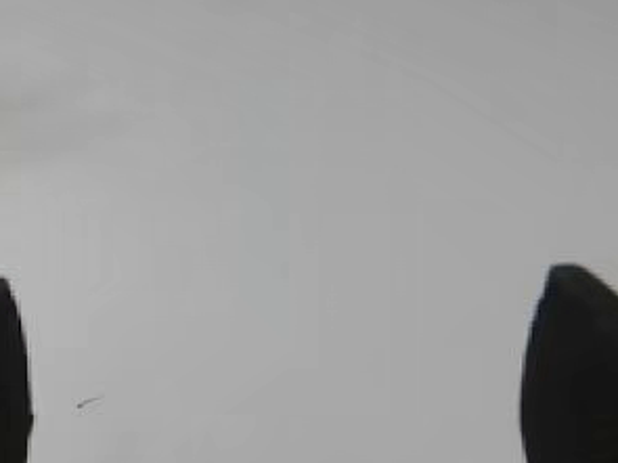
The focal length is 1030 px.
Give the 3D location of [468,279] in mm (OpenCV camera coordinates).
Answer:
(47, 14, 305)

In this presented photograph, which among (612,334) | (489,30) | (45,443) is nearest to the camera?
(612,334)

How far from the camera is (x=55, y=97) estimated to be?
0.318 m

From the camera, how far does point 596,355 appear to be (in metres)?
0.101

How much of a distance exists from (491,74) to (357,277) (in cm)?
8.2

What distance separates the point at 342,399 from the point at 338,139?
80 mm

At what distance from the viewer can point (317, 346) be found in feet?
0.971

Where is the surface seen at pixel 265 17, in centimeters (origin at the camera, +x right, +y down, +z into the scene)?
(-1.4, -7.0, 33.2)

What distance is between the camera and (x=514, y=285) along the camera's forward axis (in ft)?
1.000

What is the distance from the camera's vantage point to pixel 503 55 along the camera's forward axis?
331 millimetres

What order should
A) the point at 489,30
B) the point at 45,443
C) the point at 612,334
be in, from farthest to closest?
the point at 489,30
the point at 45,443
the point at 612,334

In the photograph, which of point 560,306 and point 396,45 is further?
point 396,45

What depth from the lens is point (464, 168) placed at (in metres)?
0.317

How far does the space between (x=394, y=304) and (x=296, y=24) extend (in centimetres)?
9.8

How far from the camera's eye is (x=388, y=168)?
316 millimetres

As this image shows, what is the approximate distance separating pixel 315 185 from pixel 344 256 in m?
0.024

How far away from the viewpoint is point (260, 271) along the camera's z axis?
302 mm

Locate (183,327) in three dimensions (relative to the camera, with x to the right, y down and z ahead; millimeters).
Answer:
(-36, 27, 296)

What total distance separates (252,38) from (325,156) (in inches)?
1.87

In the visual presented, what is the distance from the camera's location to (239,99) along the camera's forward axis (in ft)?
1.053

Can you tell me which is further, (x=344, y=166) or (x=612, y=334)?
(x=344, y=166)

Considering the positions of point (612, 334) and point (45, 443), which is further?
point (45, 443)

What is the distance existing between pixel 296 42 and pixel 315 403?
0.378ft
